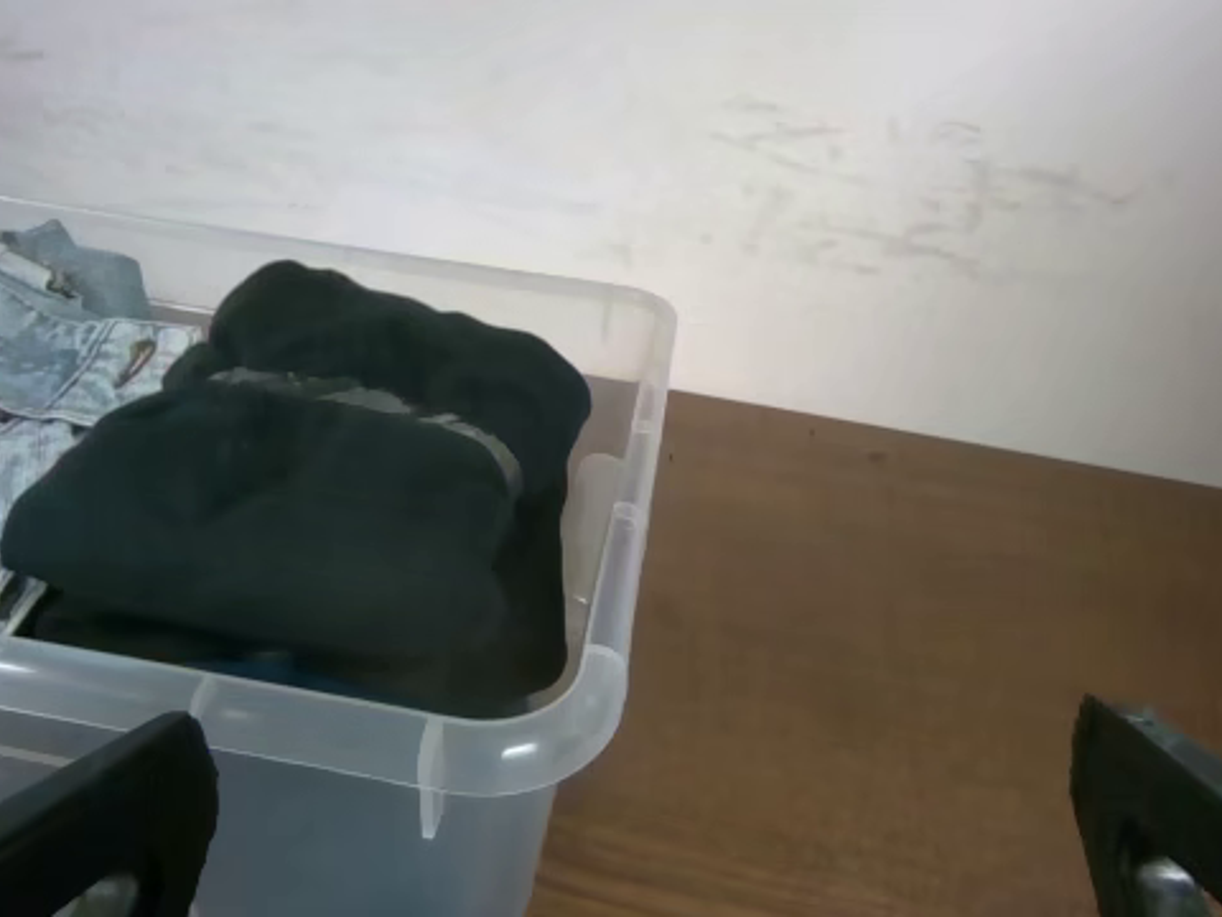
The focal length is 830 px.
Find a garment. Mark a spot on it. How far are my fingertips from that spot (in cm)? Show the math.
Where the fingertips would meet: pixel (604, 759), depth ≈ 9.5 cm
Garment: pixel (304, 510), depth ≈ 19.4 cm
Forward = object depth − fingertip depth = 19.4 − 9.5 = 9.9 cm
Right of the fingertips ≈ -7.1 cm
Down from the fingertips ≈ -2.2 cm
Straight-line distance = √(forward² + right² + down²) = √(9.9² + (-7.1)² + (-2.2)²) = 12.4 cm
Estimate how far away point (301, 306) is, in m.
0.273
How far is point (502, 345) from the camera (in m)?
0.282
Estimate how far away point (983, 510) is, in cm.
53.0
